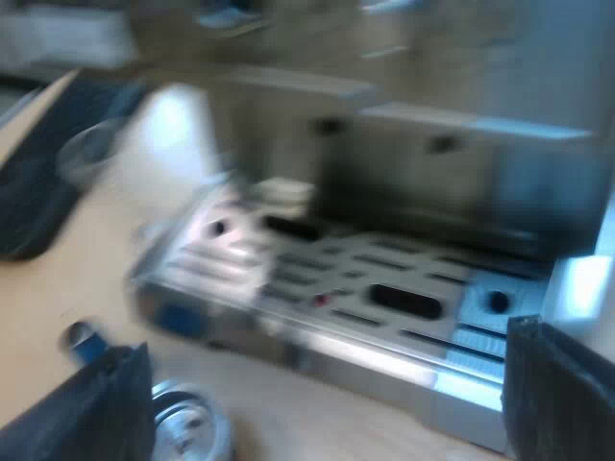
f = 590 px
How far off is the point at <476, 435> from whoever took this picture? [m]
0.36 m
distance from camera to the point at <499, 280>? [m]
0.38 m
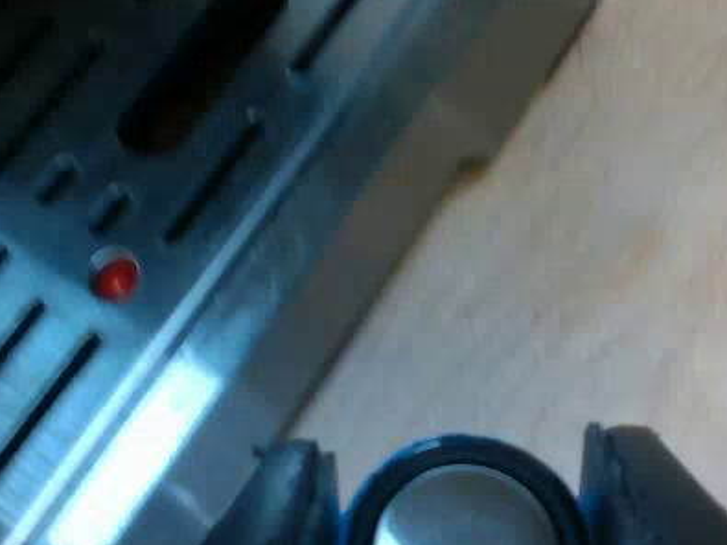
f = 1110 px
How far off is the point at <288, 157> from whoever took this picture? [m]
0.25 m
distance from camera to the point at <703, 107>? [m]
0.31 m
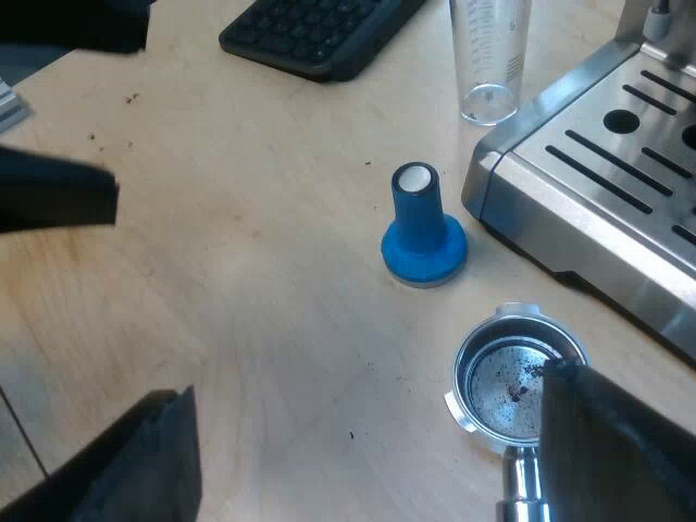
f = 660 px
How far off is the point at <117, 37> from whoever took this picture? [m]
0.25 m
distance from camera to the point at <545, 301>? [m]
0.38 m
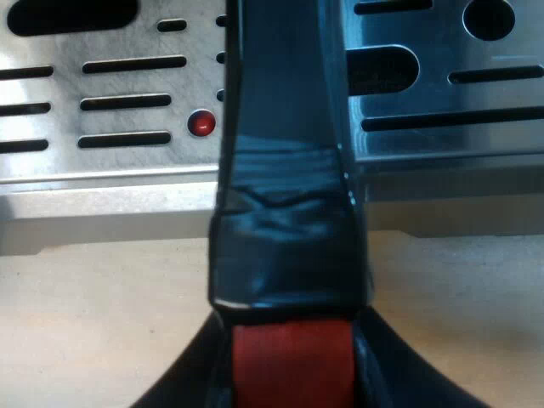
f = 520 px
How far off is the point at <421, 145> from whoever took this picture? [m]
0.19 m
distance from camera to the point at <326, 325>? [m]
0.09 m
